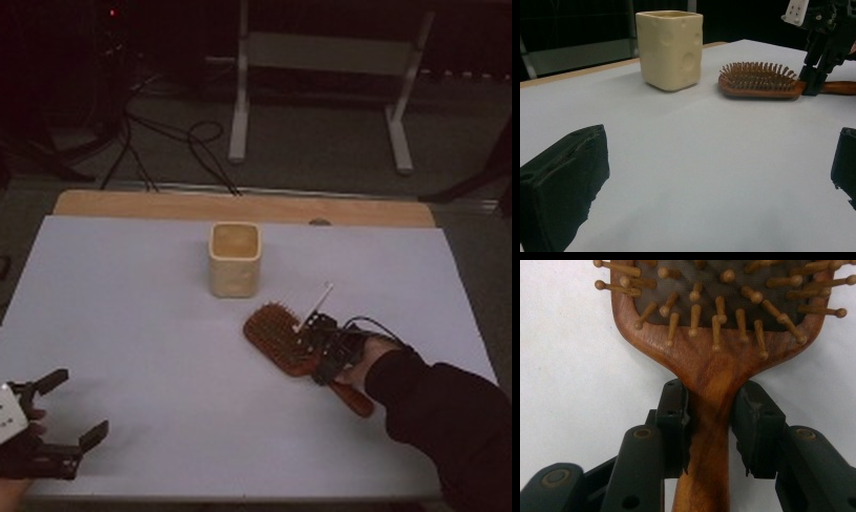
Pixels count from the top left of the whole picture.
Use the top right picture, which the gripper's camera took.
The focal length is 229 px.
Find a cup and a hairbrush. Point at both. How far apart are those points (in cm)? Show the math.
Cup: pixel (670, 49), depth ~ 32.5 cm
Hairbrush: pixel (759, 81), depth ~ 35.1 cm
Gap in the image plane ~ 14.0 cm
Depth gap = 35.1 - 32.5 = 2.6 cm
Total distance = sqrt(gap in the image plane**2 + depth gap**2) = sqrt(14.0**2 + 2.6**2) = 14.2 cm
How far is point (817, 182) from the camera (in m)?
0.206
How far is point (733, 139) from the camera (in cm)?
26.1
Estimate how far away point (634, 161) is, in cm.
22.5
